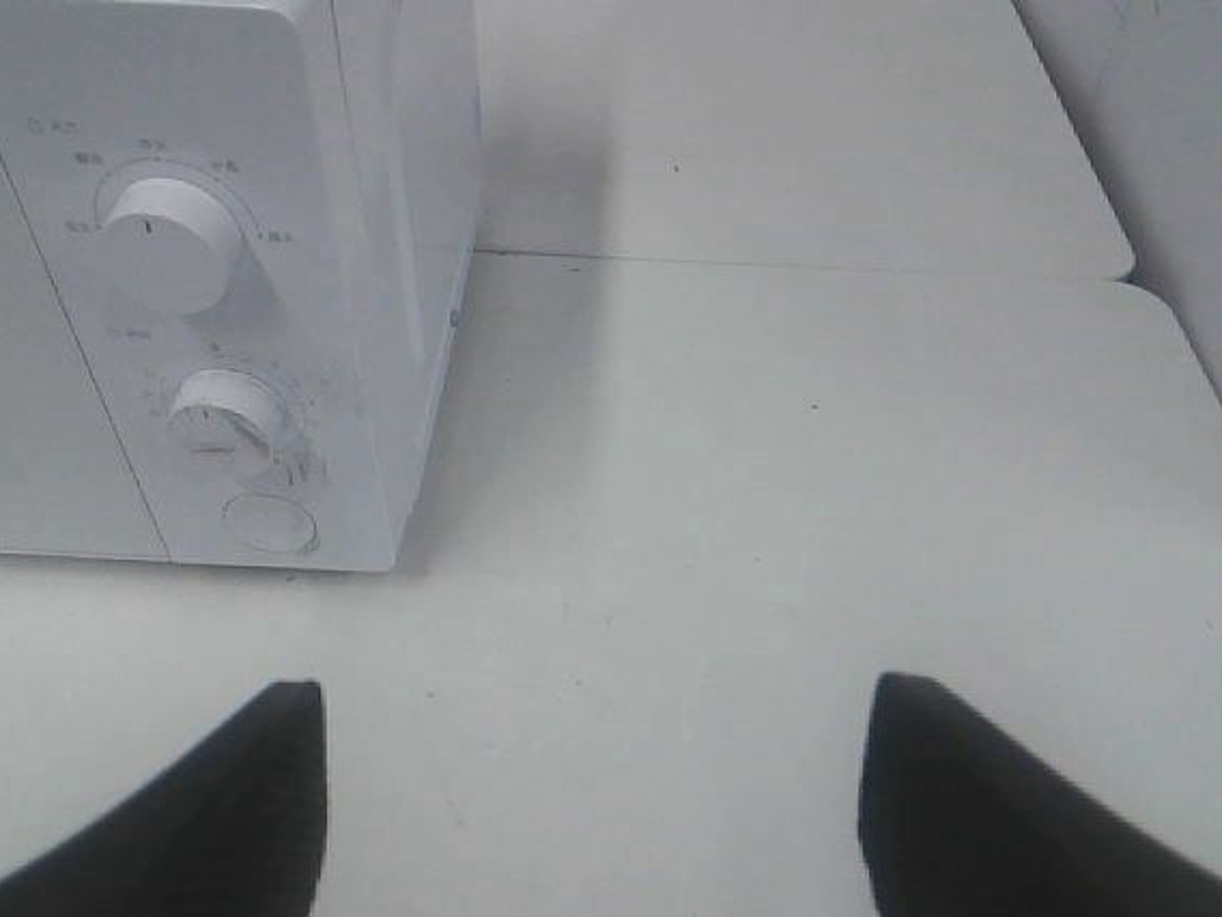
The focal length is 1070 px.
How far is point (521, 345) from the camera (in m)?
0.571
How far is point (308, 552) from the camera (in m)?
0.438
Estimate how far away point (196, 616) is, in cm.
45.0
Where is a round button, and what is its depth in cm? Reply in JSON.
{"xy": [173, 242], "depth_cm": 30.7}
